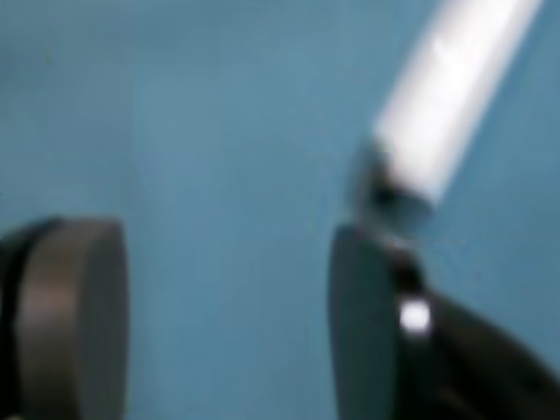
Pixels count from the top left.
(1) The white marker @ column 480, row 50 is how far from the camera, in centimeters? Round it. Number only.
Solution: 20
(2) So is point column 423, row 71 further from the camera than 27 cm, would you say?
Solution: No.
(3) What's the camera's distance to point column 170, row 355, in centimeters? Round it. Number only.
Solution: 21
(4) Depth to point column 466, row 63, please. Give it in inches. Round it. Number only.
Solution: 8
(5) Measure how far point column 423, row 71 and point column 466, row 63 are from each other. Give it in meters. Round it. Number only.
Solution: 0.01
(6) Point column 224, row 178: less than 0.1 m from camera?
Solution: No.
